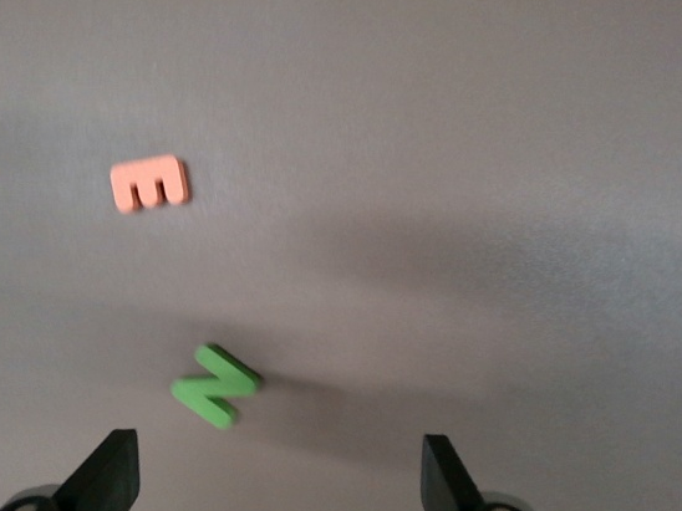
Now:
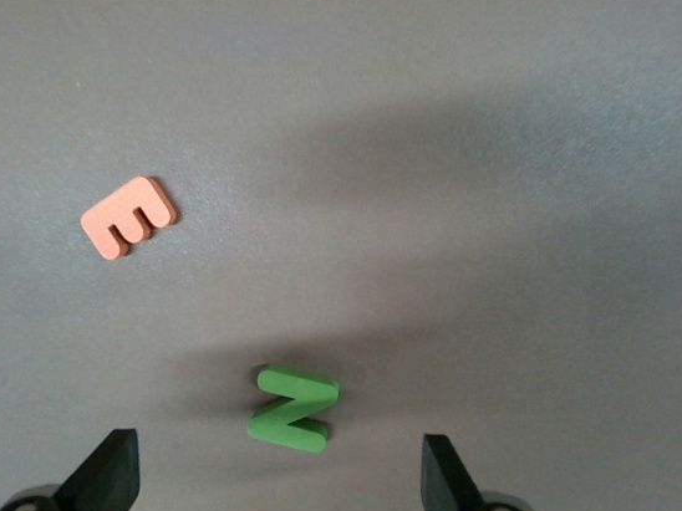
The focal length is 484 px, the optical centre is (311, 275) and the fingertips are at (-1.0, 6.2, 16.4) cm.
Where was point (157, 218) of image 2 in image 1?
[171, 192]
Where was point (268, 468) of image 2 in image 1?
[174, 425]
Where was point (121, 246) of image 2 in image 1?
[134, 202]
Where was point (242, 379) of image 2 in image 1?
[184, 346]
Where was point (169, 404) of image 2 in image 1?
[117, 344]
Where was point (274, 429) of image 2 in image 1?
[193, 397]
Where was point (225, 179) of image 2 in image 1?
[237, 186]
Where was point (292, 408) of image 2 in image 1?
[214, 385]
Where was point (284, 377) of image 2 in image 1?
[218, 358]
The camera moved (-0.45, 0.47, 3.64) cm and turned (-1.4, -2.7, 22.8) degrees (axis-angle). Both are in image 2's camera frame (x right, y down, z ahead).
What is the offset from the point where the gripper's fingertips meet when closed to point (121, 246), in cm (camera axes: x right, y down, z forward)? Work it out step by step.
Match in image 1: (134, 202)
Lens distortion: small
Corrected for the turn = (134, 202) rotated by (1.4, 2.7, -22.8) degrees = (142, 260)
Disparity in x = 142 − 121 = 21 px
Pixels from centre = 142 − 311 = -169 px
Depth = (focal length × move right − pixels from centre × move ahead) / disparity = (484 × (-0.45) − (-169) × 3.64) / 21 = (-217.8 − (-615.16)) / 21 = 397.36 / 21 = 18.9 cm
Right of the camera = (x − centre x) × depth / focal length = (121 − 311) × 18.9 / 484 = -7.4 cm
Down from the camera = (y − centre y) × depth / focal length = (246 − 275) × 18.9 / 484 = -1.1 cm
From the fingertips = (right, down, depth) − fingertips = (-7.4, -1.1, 18.9) − (-1.0, 6.2, 16.4) = (-6.4, -7.3, 2.5) cm
Would closing now pinch that exact spot? no
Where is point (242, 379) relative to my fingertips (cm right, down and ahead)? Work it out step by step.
Match in image 1: (184, 346)
Lens distortion: small
Corrected for the turn = (184, 346) rotated by (1.4, 2.7, -22.8) degrees = (242, 372)
Disparity in y = 372 − 379 = -7 px, too small to triangulate
Depth by eye ≈ 19.5 cm
Right of the camera = (x − centre x) × depth / focal length = (242 − 311) × 19.5 / 484 = -2.8 cm
Down from the camera = (y − centre y) × depth / focal length = (379 − 275) × 19.5 / 484 = 4.2 cm
From the fingertips = (right, down, depth) − fingertips = (-2.8, 4.2, 19.5) − (-1.0, 6.2, 16.4) = (-1.8, -2.0, 3.1) cm
Would closing now pinch that exact spot? no
